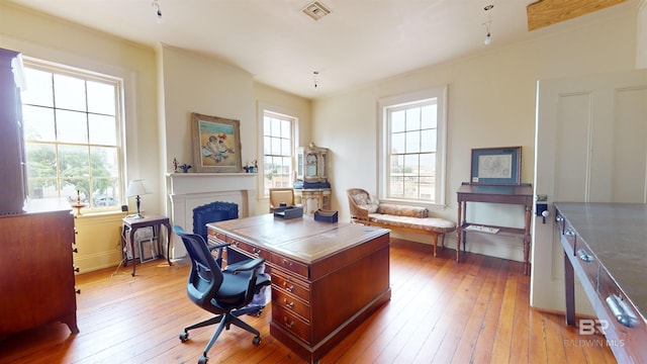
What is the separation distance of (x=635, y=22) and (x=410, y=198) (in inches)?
126

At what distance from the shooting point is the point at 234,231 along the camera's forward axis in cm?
221

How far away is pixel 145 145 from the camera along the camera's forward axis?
3451mm

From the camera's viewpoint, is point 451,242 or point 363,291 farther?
point 451,242

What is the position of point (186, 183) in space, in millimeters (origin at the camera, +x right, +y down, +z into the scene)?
(-1903, 21, 3473)

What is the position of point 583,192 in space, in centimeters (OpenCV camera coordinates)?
(211, 9, 203)

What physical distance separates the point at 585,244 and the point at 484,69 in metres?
3.31

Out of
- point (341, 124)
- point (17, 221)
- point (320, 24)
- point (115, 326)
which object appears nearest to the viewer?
point (17, 221)

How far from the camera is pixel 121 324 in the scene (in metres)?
2.04

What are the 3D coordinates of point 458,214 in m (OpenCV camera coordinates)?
(1.87, 0.45, 3.46)

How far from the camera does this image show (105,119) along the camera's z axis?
3.25 m

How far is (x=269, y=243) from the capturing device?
186 centimetres

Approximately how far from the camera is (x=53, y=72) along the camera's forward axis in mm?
2859

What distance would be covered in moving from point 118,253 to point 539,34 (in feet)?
19.7

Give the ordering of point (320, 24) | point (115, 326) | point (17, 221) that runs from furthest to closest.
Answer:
point (320, 24) → point (115, 326) → point (17, 221)

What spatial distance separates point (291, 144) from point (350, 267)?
4.06 meters

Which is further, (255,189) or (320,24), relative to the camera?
(255,189)

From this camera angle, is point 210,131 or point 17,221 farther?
point 210,131

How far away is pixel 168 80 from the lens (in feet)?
11.0

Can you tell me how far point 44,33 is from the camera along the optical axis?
8.87ft

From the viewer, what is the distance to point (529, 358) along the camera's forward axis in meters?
1.64

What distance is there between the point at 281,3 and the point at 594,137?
298cm

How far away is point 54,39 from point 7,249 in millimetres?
2436
